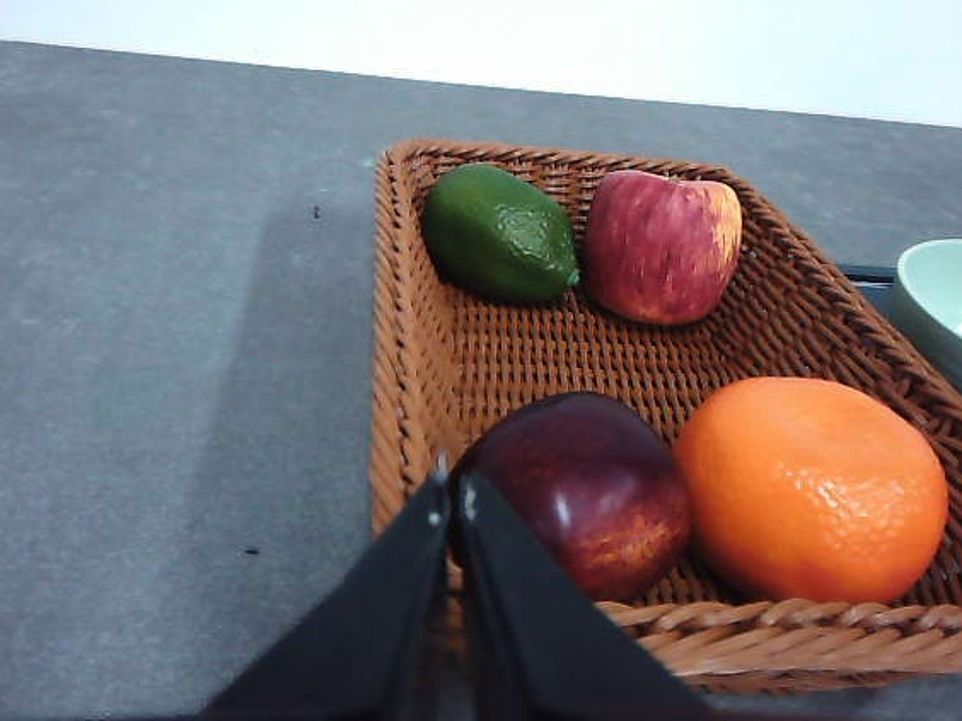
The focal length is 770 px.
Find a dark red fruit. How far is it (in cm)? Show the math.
Location: (580, 491)
Edges: (520, 409), (671, 566)
Span in pixels = sqrt((671 - 520)^2 + (566 - 409)^2) = 218 px
Physical span: about 5.8 cm
Distance from the camera = focal length * physical span / span in pixels = 770 * 5.8 / 218 = 20.5 cm
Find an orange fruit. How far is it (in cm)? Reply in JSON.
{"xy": [811, 488], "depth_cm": 21.1}
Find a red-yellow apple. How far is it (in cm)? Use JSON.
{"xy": [662, 244], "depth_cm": 33.5}
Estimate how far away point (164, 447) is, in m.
0.29
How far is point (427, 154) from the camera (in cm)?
39.9
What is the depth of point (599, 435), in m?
0.21
